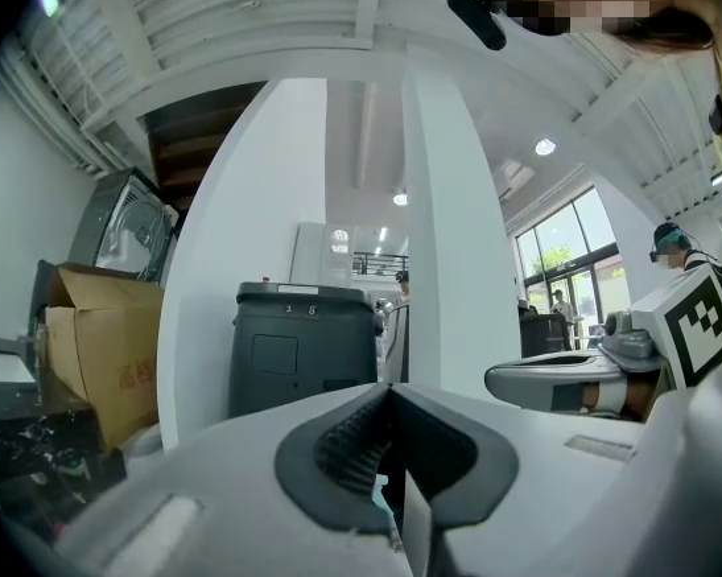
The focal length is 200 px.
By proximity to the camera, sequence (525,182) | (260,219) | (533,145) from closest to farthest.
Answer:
(260,219)
(533,145)
(525,182)

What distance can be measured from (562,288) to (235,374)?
22.741ft

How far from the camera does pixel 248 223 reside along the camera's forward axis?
3.148 ft

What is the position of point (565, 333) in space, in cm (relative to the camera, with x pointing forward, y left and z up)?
(86.3, -127.0, -28.7)

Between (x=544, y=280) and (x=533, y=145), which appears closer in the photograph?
(x=533, y=145)

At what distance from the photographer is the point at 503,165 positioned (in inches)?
152.06

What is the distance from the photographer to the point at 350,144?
13.955ft

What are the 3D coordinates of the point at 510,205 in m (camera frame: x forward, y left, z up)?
(5.028, -4.656, 2.682)

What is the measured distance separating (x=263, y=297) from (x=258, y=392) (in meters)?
0.316

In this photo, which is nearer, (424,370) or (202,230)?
(424,370)

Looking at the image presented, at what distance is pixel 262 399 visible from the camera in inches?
22.96

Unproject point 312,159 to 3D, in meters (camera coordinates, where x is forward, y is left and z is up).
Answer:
(2.001, 0.571, 1.440)

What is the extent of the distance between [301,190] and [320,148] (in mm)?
991

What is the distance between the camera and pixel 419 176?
52.7 centimetres

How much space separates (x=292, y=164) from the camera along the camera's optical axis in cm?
143.9

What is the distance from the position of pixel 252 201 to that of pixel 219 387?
2.997 feet

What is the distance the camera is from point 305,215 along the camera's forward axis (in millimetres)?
2064

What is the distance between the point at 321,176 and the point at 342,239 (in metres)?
1.441

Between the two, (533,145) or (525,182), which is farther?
(525,182)

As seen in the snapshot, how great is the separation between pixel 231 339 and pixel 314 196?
208.2 centimetres

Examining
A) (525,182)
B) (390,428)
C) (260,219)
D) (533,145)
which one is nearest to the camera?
(390,428)

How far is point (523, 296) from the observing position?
5.412 meters

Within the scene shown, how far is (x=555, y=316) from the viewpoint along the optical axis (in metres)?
0.932
